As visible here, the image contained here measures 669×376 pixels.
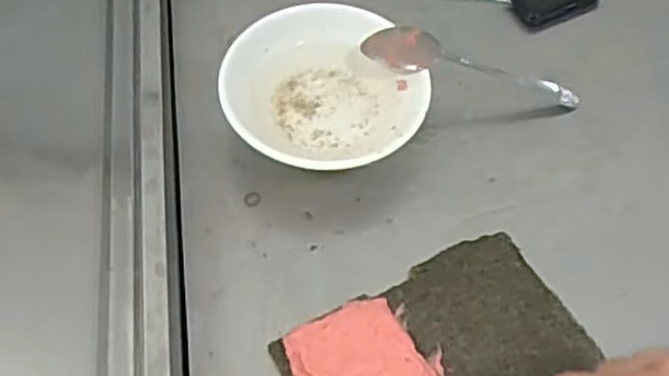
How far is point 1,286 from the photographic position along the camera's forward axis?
0.50m

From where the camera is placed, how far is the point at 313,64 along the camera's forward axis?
56.6 cm

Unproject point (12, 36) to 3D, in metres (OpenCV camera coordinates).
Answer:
(-0.260, -0.122, 0.608)

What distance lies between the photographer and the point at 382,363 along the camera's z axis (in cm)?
45.9

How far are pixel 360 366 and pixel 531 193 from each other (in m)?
0.18

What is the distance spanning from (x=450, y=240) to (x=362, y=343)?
0.10m

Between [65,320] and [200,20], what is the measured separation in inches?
10.59

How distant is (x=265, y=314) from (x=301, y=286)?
0.100ft

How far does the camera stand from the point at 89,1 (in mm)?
620

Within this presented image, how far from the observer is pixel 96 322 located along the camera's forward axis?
482 mm

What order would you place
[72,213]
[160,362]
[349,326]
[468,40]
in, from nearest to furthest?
[160,362]
[349,326]
[72,213]
[468,40]

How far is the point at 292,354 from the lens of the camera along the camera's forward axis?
46.6 cm

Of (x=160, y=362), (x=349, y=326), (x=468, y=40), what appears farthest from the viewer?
(x=468, y=40)

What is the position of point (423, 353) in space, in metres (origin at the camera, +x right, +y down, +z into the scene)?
(0.056, 0.103, 0.472)

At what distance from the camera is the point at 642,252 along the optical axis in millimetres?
516

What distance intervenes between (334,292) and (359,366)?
5.8cm

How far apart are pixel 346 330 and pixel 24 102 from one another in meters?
0.31

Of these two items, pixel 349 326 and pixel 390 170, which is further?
pixel 390 170

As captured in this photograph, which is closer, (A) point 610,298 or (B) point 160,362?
(B) point 160,362

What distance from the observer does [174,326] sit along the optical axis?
47.9 cm

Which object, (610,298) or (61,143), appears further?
(61,143)

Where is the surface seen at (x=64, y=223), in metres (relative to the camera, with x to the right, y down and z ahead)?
(-0.186, 0.024, 0.521)

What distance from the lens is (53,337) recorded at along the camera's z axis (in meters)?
0.48
